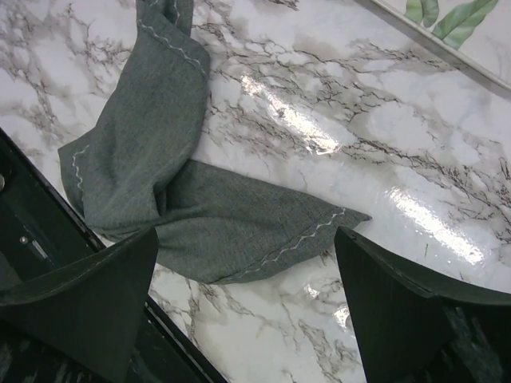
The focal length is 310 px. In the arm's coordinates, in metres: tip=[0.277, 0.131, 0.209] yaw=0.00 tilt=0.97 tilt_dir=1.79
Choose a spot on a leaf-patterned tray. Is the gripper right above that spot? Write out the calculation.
Leaf-patterned tray: at (473, 29)
Going straight down, the gripper lands at: (304, 223)
Offset right in the image ≈ 0.159 m
Offset up in the image ≈ 0.178 m
Image right, in the arm's axes = (cos(yaw), sin(yaw)) = (cos(0.00), sin(0.00)) = (1.000, 0.000)
Image up, in the arm's axes = (-sin(yaw), cos(yaw)) = (0.000, 1.000)
Move = offset right × image right + offset up × image up = 0.159 × (1.000, 0.000) + 0.178 × (0.000, 1.000) = (0.159, 0.178) m
New position = tip + move = (0.277, 0.131) + (0.159, 0.178) = (0.436, 0.309) m
Distance to move = √(0.159² + 0.178²) = 0.239 m
Lined up (within 0.02 m)? 0.239 ≥ 0.02, so no
